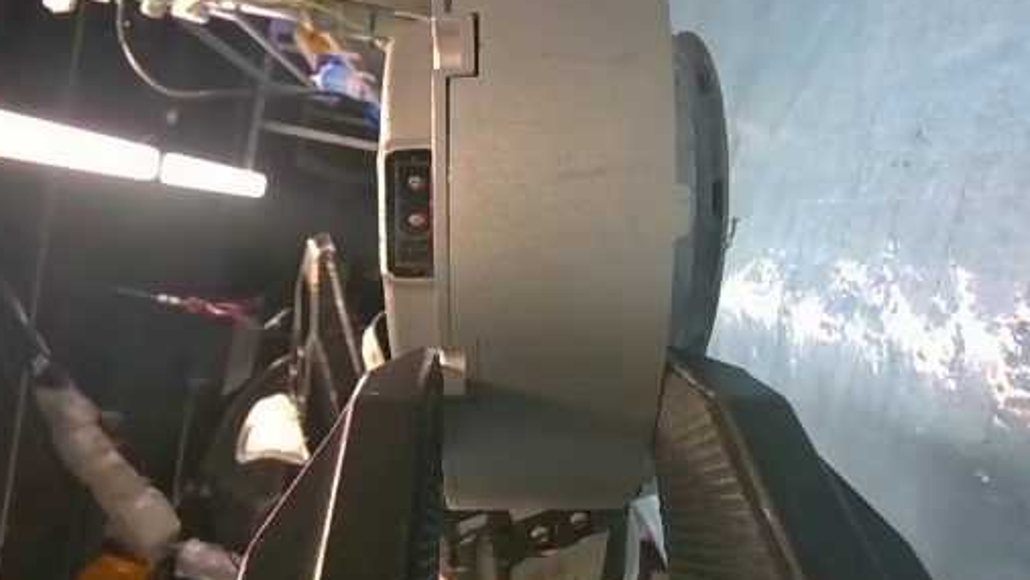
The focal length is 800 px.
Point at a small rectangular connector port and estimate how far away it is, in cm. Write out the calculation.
Position in the image: (408, 167)
Edge pixels: (409, 151), (409, 277)
Size in pixels = 277 − 151 = 126 px
True size ≈ 1.6 cm
Distance from the camera = focal length × true size ÷ size in pixels = 800 × 1.6 ÷ 126 = 10.2 cm
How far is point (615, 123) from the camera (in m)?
0.090
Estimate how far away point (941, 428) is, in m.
0.199
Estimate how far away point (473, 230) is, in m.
0.090
